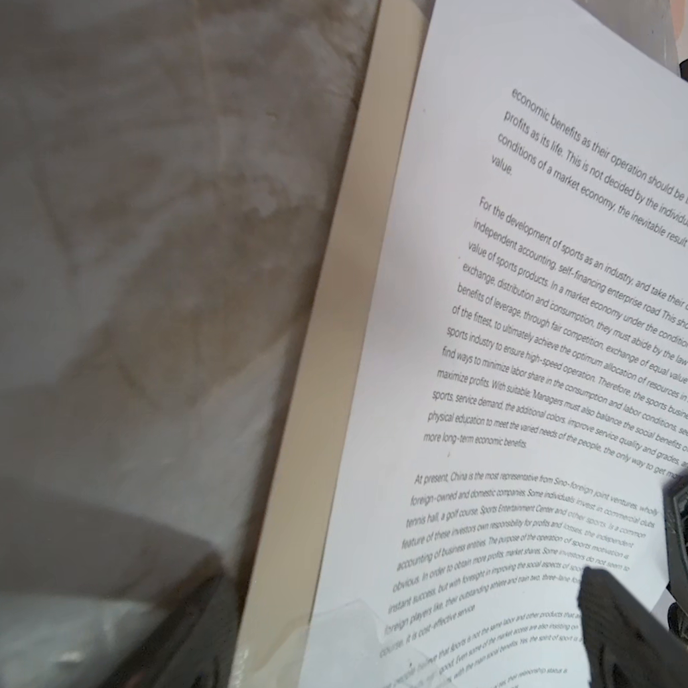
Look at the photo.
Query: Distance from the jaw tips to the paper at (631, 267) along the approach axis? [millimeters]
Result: About 104mm along the axis.
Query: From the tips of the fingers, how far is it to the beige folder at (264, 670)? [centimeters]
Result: The gap is 4.0cm.
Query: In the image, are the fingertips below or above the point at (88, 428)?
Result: In the image, the fingertips are below the point at (88, 428).
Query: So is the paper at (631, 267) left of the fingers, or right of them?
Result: That's right.
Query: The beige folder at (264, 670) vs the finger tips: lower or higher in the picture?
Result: In the picture, the beige folder at (264, 670) appears lower than the finger tips.
